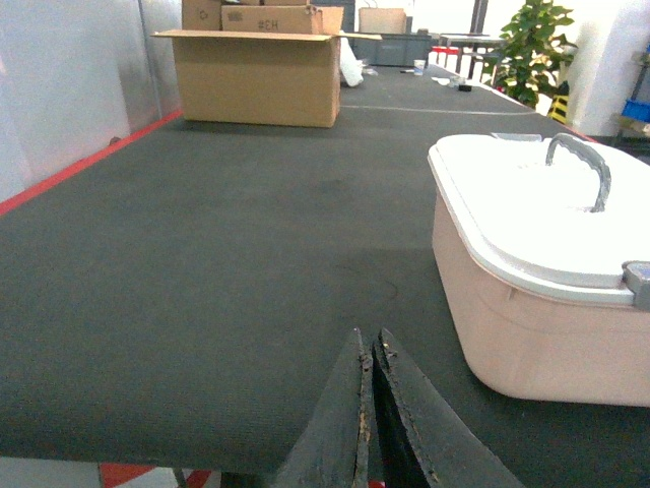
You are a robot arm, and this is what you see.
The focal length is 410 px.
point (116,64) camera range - 105.8 centimetres
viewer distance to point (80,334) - 42.7 centimetres
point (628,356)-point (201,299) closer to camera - Point (628,356)
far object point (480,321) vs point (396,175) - Point (396,175)
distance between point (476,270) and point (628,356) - 12.5 centimetres
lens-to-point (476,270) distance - 33.6 centimetres
